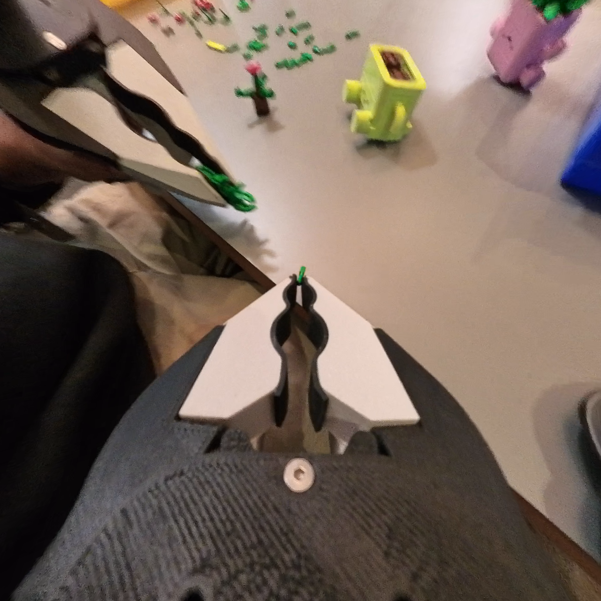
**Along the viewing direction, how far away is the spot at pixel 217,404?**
6.7 centimetres.

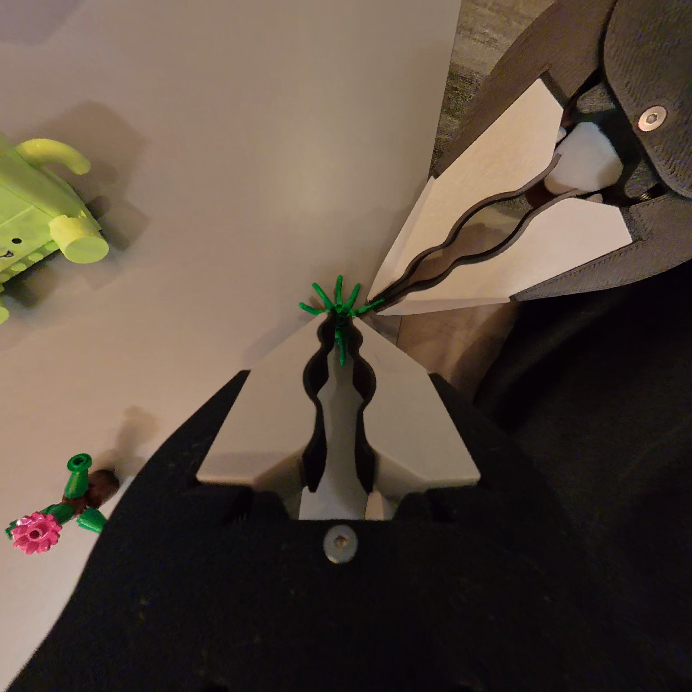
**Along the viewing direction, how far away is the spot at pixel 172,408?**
14.8 centimetres.

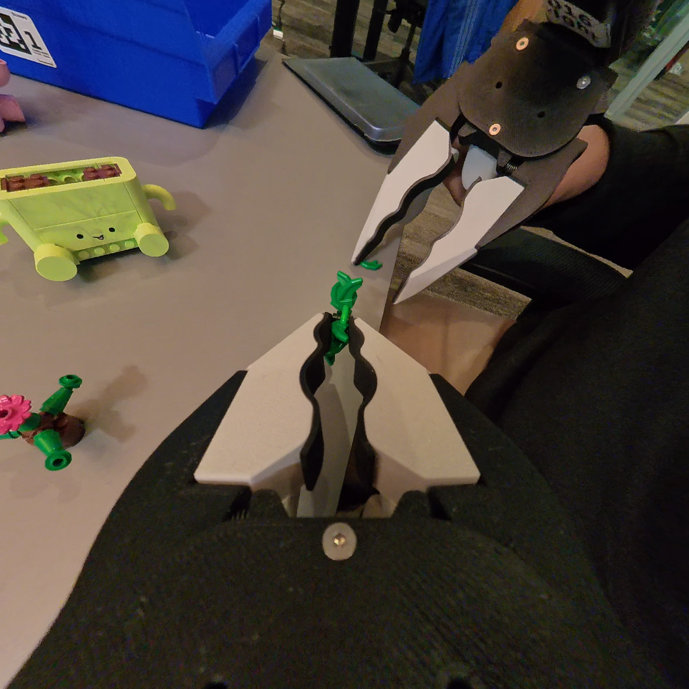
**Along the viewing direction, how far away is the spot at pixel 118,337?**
16.4 centimetres.

